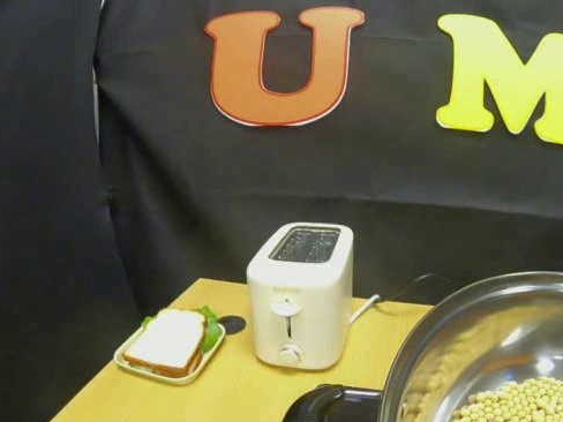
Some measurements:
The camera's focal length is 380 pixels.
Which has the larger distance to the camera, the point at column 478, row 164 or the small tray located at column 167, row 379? The point at column 478, row 164.
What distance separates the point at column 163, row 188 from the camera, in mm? Around 789 mm.
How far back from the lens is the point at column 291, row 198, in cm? Around 73.0 cm.
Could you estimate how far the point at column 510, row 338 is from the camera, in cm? Around 19.2 cm.
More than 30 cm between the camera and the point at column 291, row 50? Yep.
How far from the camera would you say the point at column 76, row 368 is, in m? Around 0.680 m.
